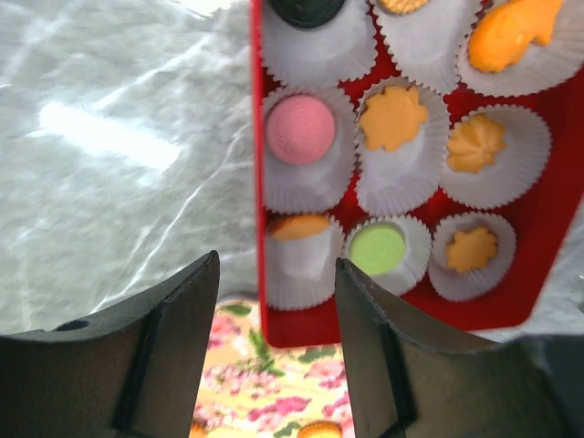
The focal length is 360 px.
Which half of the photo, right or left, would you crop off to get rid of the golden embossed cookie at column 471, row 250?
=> Right.
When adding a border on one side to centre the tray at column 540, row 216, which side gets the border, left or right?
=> Right.
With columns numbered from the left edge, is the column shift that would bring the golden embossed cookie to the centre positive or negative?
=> Negative.
